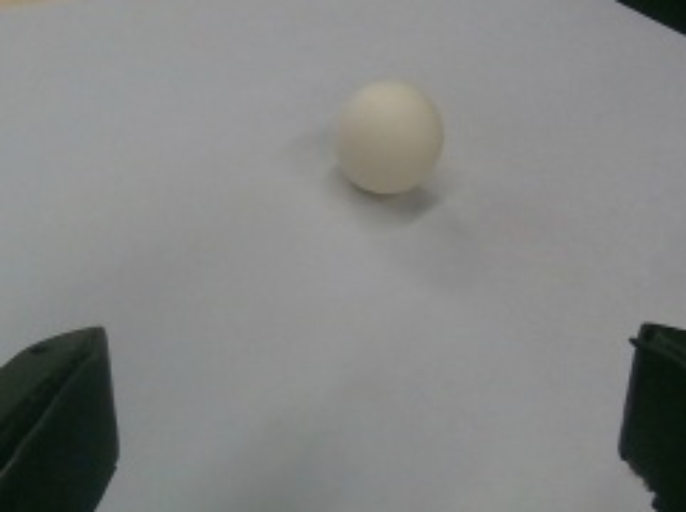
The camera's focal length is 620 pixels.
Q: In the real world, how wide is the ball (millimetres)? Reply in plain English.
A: About 37 millimetres.
